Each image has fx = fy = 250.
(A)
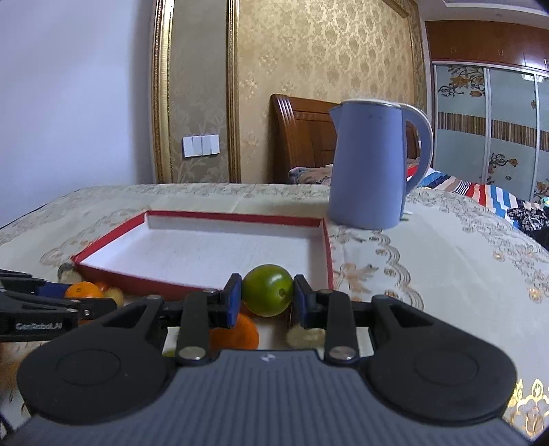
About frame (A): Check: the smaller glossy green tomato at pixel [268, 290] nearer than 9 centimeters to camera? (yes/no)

No

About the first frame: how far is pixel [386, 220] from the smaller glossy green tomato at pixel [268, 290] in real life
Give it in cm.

Roughly 37.5 centimeters

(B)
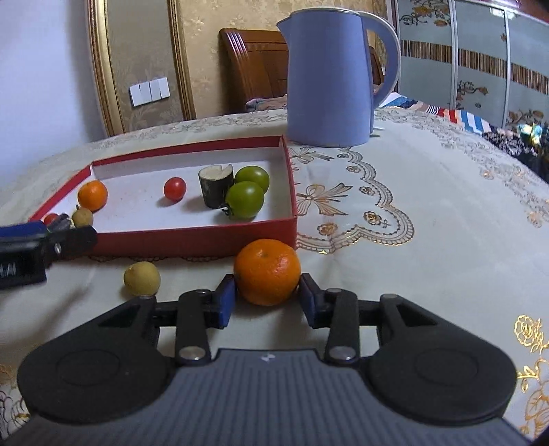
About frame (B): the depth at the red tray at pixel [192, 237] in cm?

Roughly 18.3 centimeters

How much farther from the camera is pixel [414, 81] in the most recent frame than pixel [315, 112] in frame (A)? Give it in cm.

126.0 centimeters

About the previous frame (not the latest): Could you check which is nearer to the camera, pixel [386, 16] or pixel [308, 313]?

Pixel [308, 313]

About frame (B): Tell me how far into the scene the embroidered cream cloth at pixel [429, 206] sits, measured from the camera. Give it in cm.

Roughly 23.2 centimeters

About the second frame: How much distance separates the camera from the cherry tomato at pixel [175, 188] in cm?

Roughly 26.3 centimeters

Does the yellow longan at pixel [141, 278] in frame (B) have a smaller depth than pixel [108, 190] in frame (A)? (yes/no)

Yes

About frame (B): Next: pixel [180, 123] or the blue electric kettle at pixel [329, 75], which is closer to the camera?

The blue electric kettle at pixel [329, 75]

